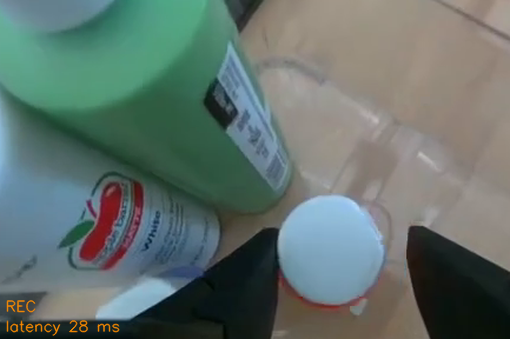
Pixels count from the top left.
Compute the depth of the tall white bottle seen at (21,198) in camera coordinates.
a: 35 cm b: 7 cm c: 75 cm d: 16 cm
b: 7 cm
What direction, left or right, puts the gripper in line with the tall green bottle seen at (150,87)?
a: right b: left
b: left
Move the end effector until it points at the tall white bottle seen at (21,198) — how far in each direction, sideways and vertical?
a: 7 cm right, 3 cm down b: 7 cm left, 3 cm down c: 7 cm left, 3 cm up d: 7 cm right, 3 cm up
c: 7 cm left, 3 cm up
